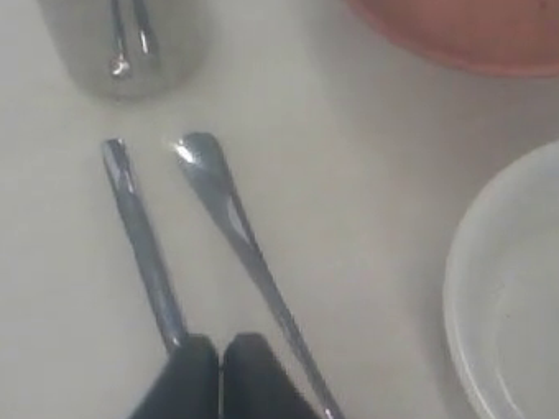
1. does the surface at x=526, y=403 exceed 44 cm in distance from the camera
no
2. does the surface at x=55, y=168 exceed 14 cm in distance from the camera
yes
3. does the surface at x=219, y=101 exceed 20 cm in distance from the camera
yes
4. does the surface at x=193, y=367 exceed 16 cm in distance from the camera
no
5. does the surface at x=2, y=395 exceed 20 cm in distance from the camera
yes
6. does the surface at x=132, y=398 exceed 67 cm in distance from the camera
no
